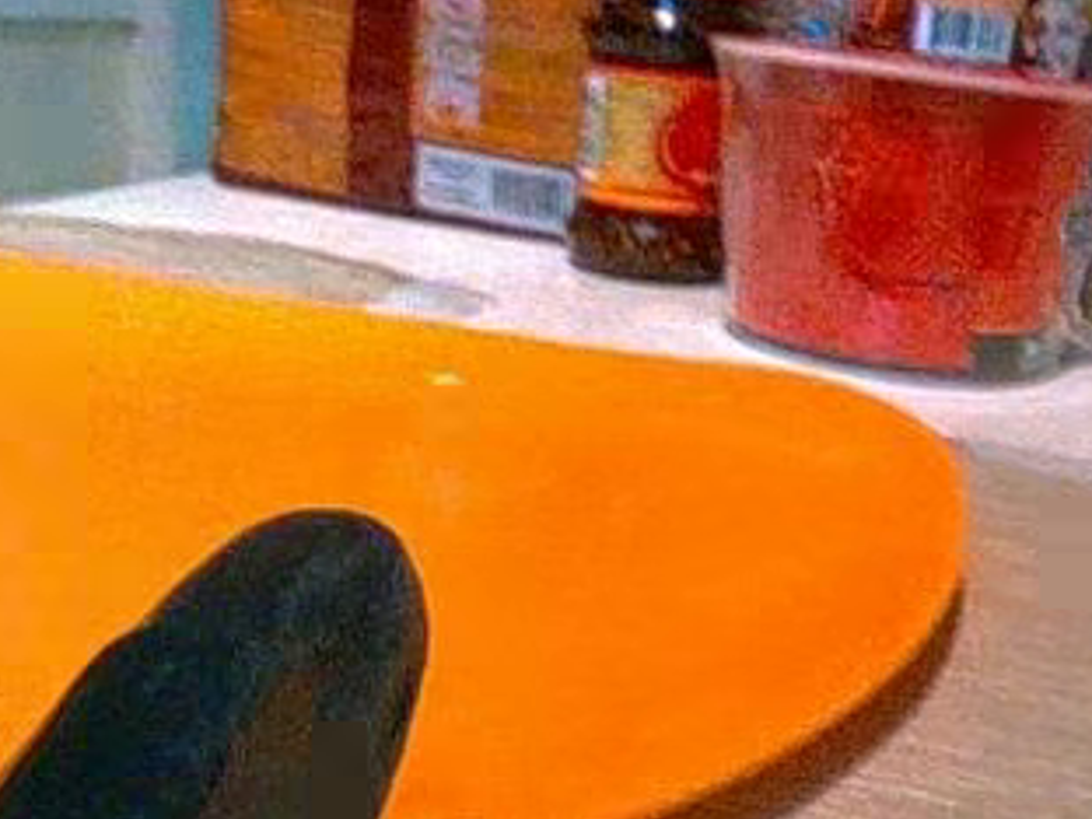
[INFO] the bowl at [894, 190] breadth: 9.8 cm.
